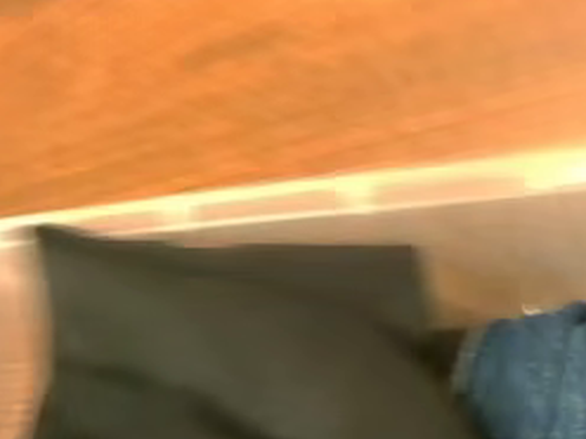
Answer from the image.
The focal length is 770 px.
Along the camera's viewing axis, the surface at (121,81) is forty-two centimetres out.
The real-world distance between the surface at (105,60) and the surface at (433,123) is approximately twenty centimetres.
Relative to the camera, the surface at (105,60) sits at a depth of forty-three centimetres.
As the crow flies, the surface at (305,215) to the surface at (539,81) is sixteen centimetres.
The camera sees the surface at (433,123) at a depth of thirty-one centimetres.
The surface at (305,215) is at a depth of seventeen centimetres.
